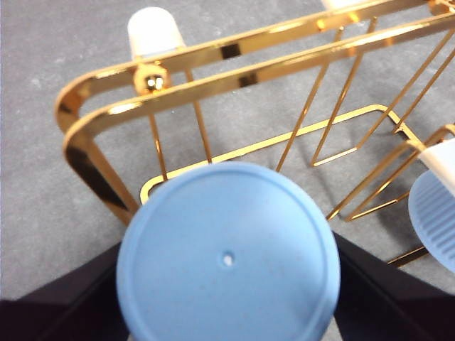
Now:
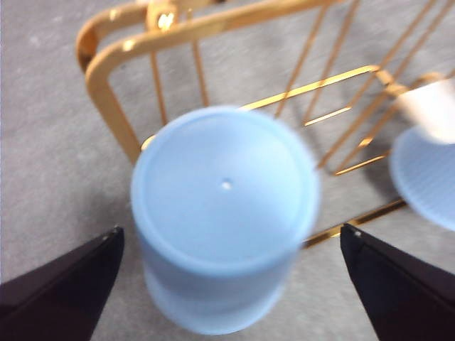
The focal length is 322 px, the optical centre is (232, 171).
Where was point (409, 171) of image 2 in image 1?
[428, 220]
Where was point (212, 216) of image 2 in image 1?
[211, 304]
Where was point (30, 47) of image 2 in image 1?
[31, 88]
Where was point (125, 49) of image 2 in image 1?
[112, 111]
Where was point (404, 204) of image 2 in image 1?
[425, 253]
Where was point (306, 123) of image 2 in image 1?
[314, 164]
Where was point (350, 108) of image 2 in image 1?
[359, 148]
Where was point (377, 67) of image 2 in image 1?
[386, 106]
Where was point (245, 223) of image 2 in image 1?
[251, 314]
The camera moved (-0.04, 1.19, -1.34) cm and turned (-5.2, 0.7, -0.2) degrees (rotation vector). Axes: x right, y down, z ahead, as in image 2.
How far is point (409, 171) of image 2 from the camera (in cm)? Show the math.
Match in image 1: (428, 220)
Lens distortion: small
Corrected for the turn = (428, 220) rotated by (5.2, -0.7, 0.2) degrees = (421, 191)
Parallax in y = 191 - 171 = 20 px
Pixels from centre = 191 - 171 = 20 px
Depth = (focal length * move down - pixels from centre * move ahead) / parallax = (322 * 1.19 - 20 * (-1.34)) / 20 = (383.18 - (-26.8)) / 20 = 409.98 / 20 = 20.5 cm
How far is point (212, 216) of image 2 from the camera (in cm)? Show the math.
Match in image 1: (211, 304)
Lens distortion: small
Corrected for the turn = (211, 304) rotated by (5.2, -0.7, 0.2) degrees = (207, 271)
Parallax in y = 271 - 216 = 55 px
Pixels from centre = 271 - 171 = 100 px
Depth = (focal length * move down - pixels from centre * move ahead) / parallax = (322 * 1.19 - 100 * (-1.34)) / 55 = (383.18 - (-134)) / 55 = 517.18 / 55 = 9.4 cm
